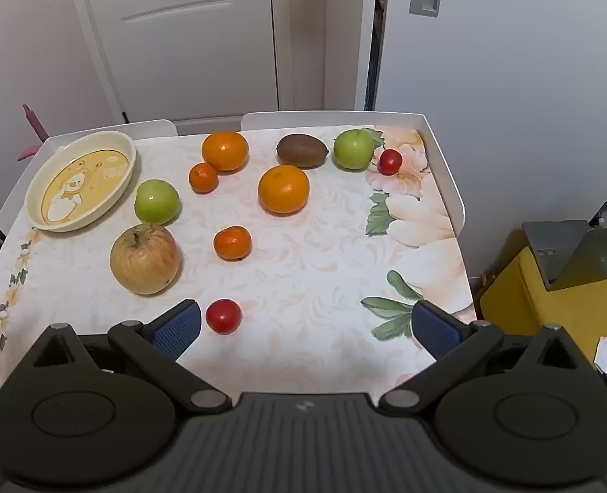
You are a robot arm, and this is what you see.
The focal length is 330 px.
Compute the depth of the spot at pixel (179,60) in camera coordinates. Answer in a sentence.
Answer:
I'd estimate 114.3 cm.
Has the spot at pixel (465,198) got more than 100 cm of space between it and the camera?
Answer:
No
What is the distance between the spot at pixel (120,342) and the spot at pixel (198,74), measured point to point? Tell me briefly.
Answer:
Estimated: 141.4 cm.
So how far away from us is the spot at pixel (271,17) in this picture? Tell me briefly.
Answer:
Around 101.5 cm.
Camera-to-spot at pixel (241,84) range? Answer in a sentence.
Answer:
Its depth is about 126.2 cm.
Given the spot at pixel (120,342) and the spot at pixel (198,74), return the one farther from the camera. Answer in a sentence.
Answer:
The spot at pixel (198,74) is farther.
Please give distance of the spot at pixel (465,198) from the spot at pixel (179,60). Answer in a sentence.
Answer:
That's roughly 119.5 cm.
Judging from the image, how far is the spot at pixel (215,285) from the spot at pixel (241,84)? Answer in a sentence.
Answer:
My estimate is 119.1 cm.
